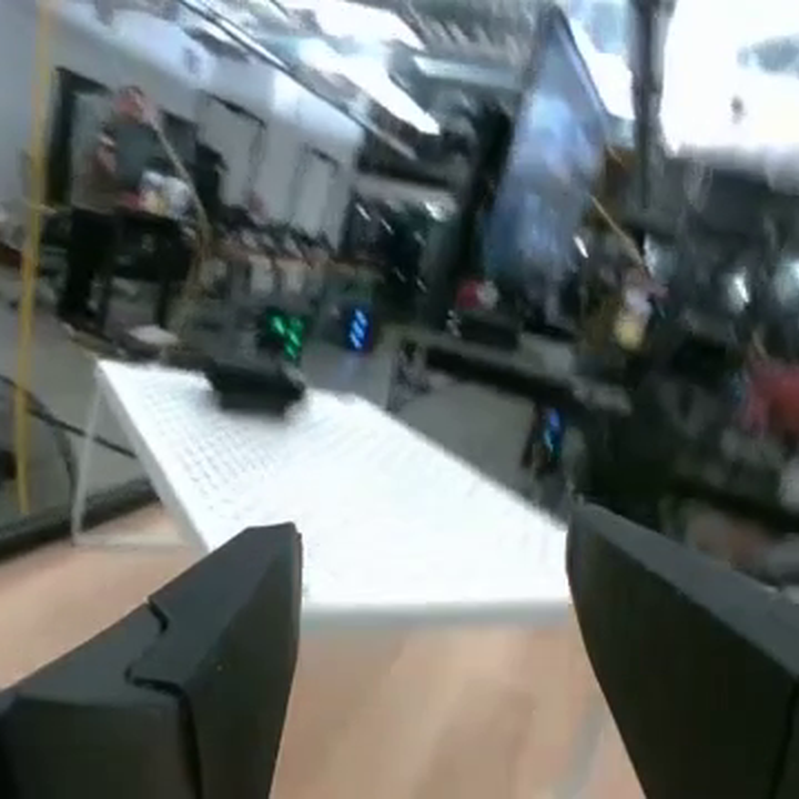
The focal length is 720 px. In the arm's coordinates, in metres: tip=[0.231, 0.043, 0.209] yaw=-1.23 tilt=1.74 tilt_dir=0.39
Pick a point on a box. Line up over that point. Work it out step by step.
Box: at (314, 476)
Going straight down, the gripper lands: below the image
Error right in the image ≈ -0.018 m
Error up in the image ≈ 0.261 m
Image right, in the arm's axes = (cos(yaw), sin(yaw)) = (cos(-1.23), sin(-1.23)) = (0.334, -0.942)
Image up, in the arm's axes = (-sin(yaw), cos(yaw)) = (0.942, 0.334)
Move = error right * image right + error up * image up = -0.018 * (0.334, -0.942) + 0.261 * (0.942, 0.334) = (0.240, 0.104) m
Target = tip + move = (0.231, 0.043) + (0.240, 0.104) = (0.471, 0.147) m
Distance to move = sqrt(0.240^2 + 0.104^2) = 0.262 m
Lined up already (within 0.02 m)? 0.262 >= 0.02, so no
